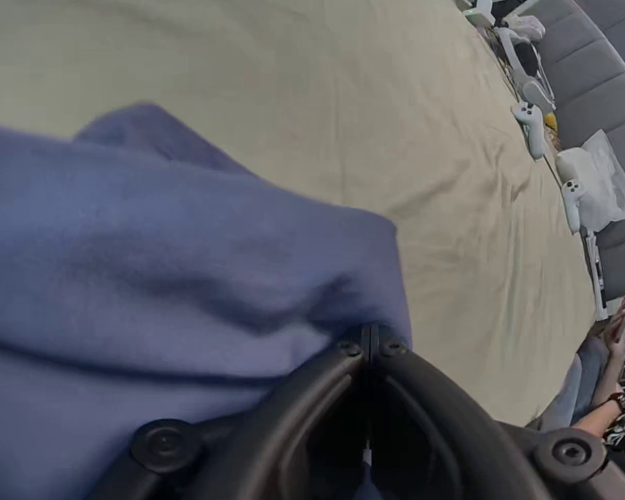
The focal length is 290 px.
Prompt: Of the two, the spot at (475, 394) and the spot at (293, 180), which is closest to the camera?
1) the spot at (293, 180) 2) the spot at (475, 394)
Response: 1) the spot at (293, 180)

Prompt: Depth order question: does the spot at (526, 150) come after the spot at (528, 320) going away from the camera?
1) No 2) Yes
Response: 2) Yes

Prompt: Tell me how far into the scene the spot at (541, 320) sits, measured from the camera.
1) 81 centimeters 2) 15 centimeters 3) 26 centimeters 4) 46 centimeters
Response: 3) 26 centimeters

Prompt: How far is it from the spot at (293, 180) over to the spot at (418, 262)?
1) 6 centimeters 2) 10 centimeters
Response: 2) 10 centimeters

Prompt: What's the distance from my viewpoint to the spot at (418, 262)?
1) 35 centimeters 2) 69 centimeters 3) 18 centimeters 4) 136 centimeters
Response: 3) 18 centimeters

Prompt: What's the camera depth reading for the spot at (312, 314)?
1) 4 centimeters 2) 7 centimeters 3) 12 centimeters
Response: 3) 12 centimeters

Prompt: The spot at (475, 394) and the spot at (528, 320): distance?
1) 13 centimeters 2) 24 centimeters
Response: 1) 13 centimeters

